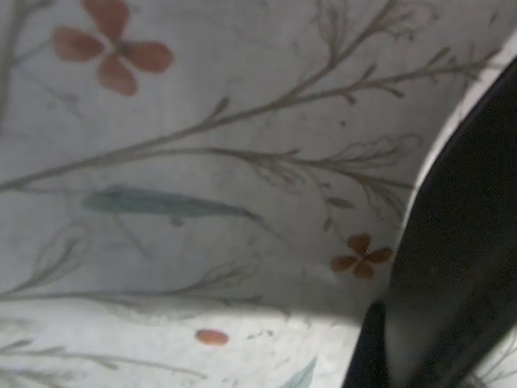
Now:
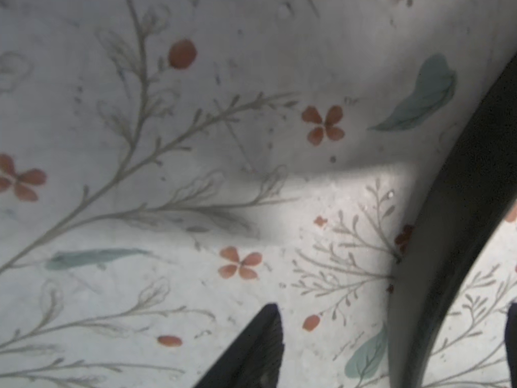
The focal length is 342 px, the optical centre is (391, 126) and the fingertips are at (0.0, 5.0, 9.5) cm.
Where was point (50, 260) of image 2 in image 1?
[96, 194]
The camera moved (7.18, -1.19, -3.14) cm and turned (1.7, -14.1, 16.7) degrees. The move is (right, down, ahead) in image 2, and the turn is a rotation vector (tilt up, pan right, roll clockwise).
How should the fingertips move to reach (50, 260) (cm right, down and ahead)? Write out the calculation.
In image 1: (96, 194)
Lens distortion: small
With the camera's turn undone = (96, 194) rotated by (-1.7, 14.1, -16.7) degrees = (244, 253)
Shift in x = 244 - 50 = 194 px
Pixels from centre = 244 - 391 = -147 px
Depth = (focal length × move right - pixels from centre × move ahead) / shift = (342 × 7.18 - (-147) × (-3.14)) / 194 = (2455.56 - 461.58) / 194 = 1993.98 / 194 = 10.3 cm
Right of the camera ≈ -10.3 cm
Down from the camera ≈ 3.8 cm
From the fingertips = (right, down, depth) - fingertips = (-10.3, 3.8, 10.3) - (0.0, 5.0, 9.5) = (-10.3, -1.2, 0.8) cm
Would the fingertips close on that exact spot? no
